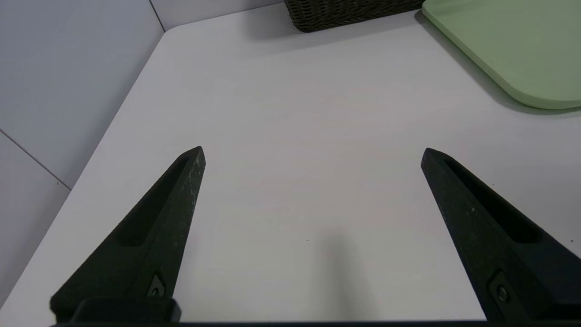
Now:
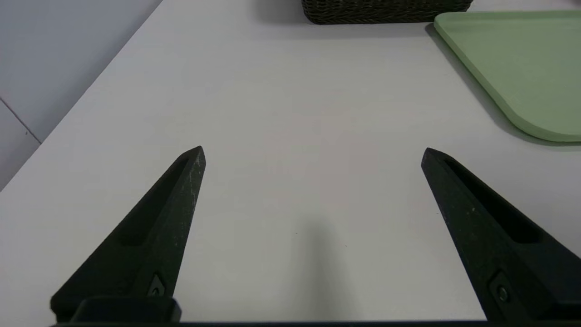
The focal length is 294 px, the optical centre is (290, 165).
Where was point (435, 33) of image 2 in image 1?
[424, 20]
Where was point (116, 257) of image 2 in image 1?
on the gripper
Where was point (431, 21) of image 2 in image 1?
[419, 8]
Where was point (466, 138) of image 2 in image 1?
[466, 120]
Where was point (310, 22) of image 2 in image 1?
[300, 31]
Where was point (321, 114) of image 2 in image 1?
[321, 120]
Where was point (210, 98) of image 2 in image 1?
[215, 122]
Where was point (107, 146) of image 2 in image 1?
[128, 183]
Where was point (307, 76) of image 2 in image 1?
[303, 85]
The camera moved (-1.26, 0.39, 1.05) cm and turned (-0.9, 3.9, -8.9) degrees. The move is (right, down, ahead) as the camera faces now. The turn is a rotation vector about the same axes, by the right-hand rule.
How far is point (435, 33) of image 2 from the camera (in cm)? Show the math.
Same point in image 1: (424, 20)
Lens distortion: small
With the camera's turn undone = (424, 20) rotated by (0.9, -3.9, 8.9) degrees = (422, 39)
Parallax in x = 422 - 435 = -13 px
Pixels from centre = 422 - 290 = 132 px
Depth = (focal length * move right - pixels from centre * move ahead) / parallax = (294 * (-1.26) - 132 * 1.05) / (-13) = (-370.44 - 138.6) / (-13) = -509.04 / (-13) = 39.2 cm
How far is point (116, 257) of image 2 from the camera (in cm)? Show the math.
Same point in image 1: it moves with the camera, so can't triangulate
Estimated depth ~ 7.0 cm
